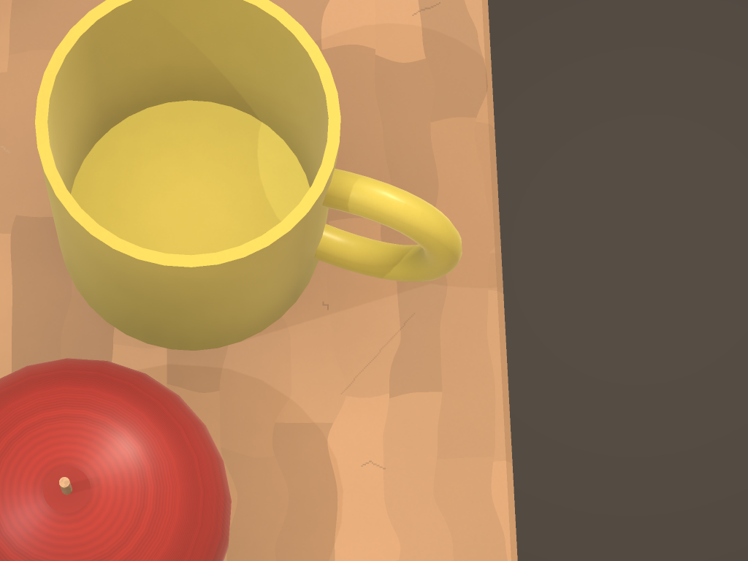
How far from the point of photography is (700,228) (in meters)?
1.402

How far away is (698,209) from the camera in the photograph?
4.608ft

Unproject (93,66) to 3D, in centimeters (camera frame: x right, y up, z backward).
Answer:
(-7.2, 5.5, -61.2)

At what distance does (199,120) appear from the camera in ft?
2.199

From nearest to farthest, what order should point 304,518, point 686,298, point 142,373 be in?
1. point 142,373
2. point 304,518
3. point 686,298

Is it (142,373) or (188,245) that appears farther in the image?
(188,245)

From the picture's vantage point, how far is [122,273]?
59.2cm

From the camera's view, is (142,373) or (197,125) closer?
(142,373)

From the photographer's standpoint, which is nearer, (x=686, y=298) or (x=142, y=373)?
(x=142, y=373)

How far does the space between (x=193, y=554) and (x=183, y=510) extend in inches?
0.45

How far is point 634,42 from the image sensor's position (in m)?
1.429

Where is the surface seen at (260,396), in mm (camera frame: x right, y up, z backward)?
(-31, -32, -655)

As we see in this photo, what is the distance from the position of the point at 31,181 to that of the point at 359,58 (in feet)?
0.325

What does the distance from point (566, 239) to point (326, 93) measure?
0.818 m

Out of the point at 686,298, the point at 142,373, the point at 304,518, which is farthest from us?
the point at 686,298

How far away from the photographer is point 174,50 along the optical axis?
0.632m

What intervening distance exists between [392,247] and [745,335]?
2.551 feet

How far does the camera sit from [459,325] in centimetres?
66.4

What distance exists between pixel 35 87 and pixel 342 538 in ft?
0.504

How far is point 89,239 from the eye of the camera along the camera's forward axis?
0.580 m

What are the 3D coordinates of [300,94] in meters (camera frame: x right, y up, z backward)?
(-0.019, 0.048, -0.621)

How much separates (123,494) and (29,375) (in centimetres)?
4.2

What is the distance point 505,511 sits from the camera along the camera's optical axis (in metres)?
0.652
